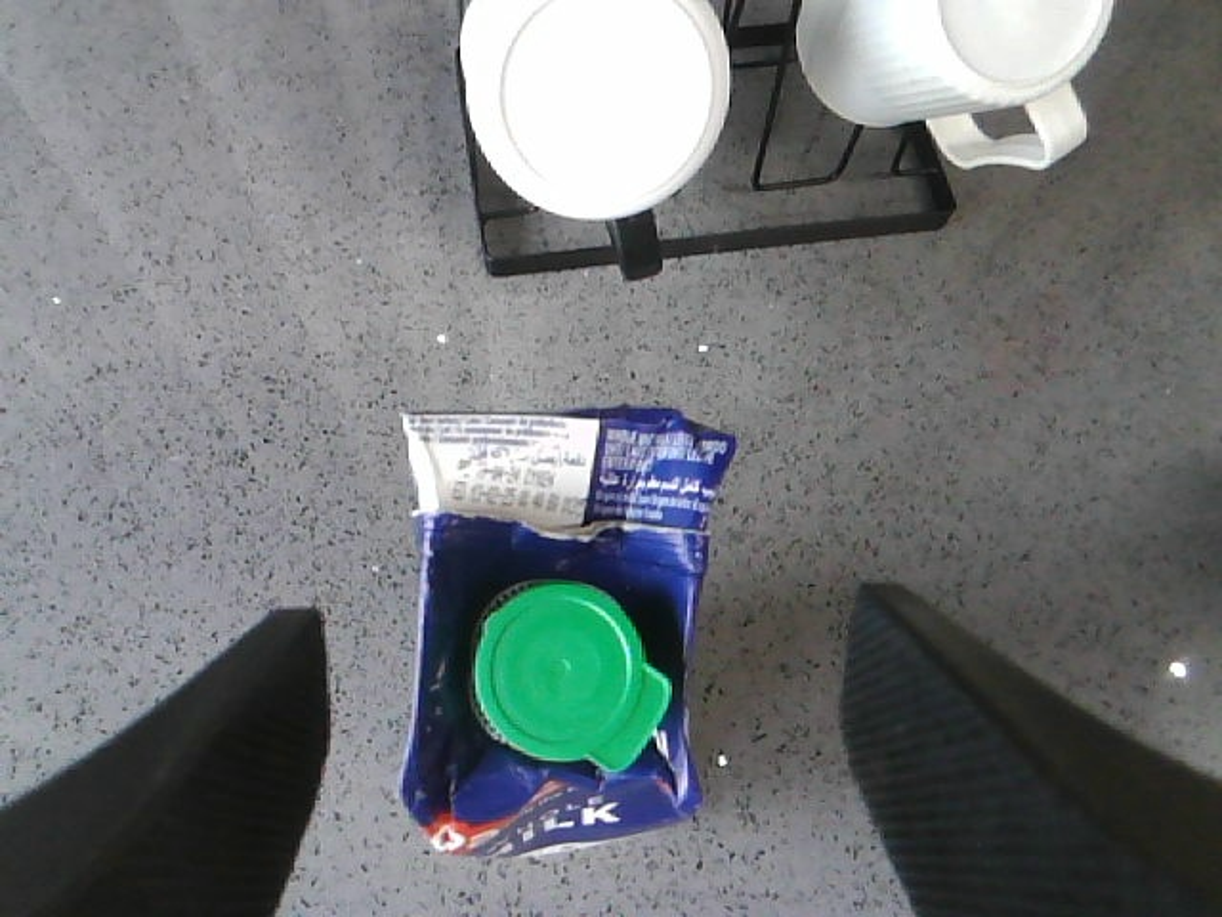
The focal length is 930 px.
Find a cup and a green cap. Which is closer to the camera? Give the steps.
Cup: pixel (884, 62), depth ≈ 35.0 cm
Green cap: pixel (566, 682), depth ≈ 17.2 cm
Depths: 17.2 < 35.0
Closer to the camera: green cap
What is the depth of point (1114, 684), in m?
0.38
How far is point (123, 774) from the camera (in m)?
0.07
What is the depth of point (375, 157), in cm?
46.4
